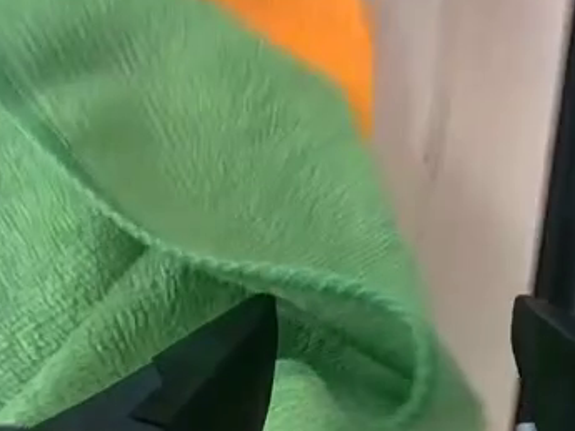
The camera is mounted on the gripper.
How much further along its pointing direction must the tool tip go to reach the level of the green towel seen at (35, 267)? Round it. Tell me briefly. Approximately 2 centimetres.
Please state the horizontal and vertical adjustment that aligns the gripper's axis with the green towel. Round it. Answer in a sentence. Slide 9 centimetres to the left and 0 centimetres up.
